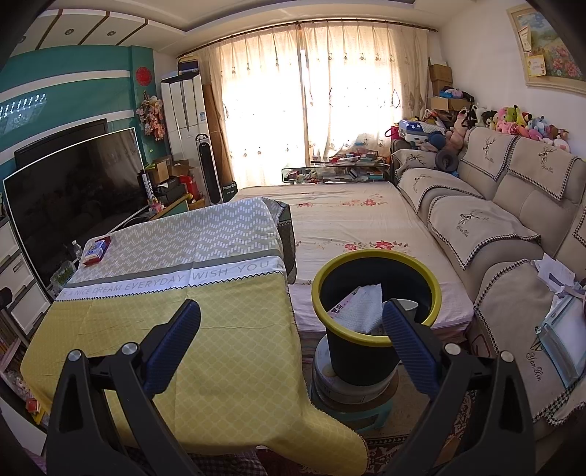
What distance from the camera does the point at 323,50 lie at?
1.98m

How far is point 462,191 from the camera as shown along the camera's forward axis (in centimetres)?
124.7

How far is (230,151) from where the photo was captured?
280.7 cm

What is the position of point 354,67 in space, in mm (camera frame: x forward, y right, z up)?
(2047, 767, 2067)

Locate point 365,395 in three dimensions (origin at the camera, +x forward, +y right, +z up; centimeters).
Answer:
(41.3, 17.4, -36.5)

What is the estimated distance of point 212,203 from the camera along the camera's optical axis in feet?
8.52

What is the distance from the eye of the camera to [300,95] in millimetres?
2372

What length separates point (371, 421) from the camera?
509 millimetres

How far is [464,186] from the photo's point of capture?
4.307ft

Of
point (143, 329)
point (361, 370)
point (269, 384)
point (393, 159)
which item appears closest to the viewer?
point (269, 384)

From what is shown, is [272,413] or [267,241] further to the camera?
[267,241]

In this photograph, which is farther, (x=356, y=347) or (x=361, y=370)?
(x=361, y=370)

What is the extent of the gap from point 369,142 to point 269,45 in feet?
5.93

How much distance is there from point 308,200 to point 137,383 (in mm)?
2089

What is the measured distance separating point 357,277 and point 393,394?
0.36 meters

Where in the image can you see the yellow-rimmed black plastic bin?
[374, 351]

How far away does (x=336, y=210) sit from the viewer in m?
1.80

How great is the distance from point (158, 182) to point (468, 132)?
307.6cm
